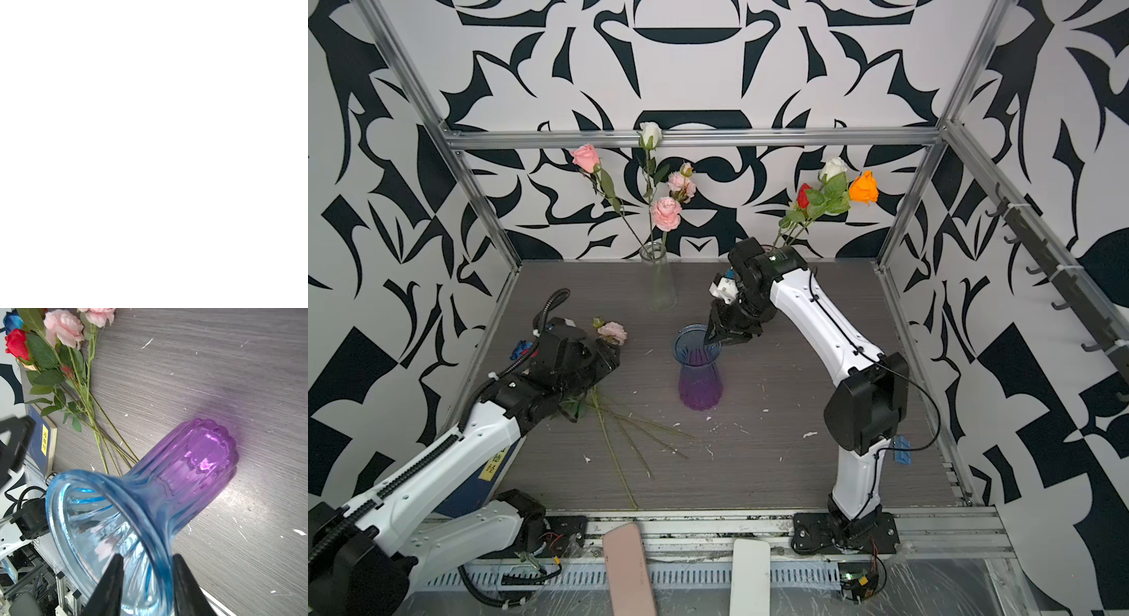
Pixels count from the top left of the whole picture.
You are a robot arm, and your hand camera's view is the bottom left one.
To grasp the flowers seen at (63, 327), the jaws have to slide left.
In the wrist camera image, pointing straight at the flowers seen at (63, 327) requires the gripper to move up.
Projected onto the approach axis, the distance from the fingertips to the flowers seen at (63, 327) comes to 31.3 centimeters.
